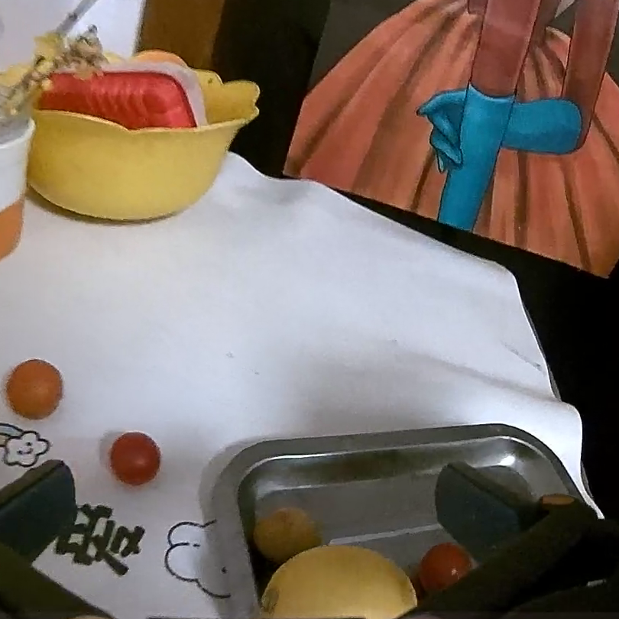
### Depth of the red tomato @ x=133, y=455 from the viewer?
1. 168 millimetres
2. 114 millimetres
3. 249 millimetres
3. 249 millimetres

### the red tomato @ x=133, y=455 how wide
23 millimetres

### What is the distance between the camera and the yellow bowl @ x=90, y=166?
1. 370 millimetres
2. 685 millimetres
1. 370 millimetres

